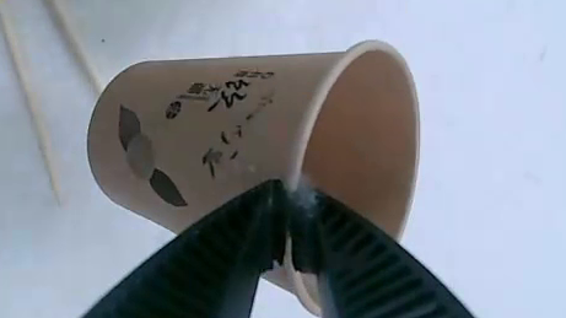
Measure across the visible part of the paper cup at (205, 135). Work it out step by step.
Actual span: about 11.2 cm
Edge pixels: (88, 133), (417, 141)
Span in the image = sqrt((417 - 88)^2 + (141 - 133)^2) = 329 px
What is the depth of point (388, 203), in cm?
18.8
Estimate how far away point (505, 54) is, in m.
0.334
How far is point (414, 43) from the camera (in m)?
0.315
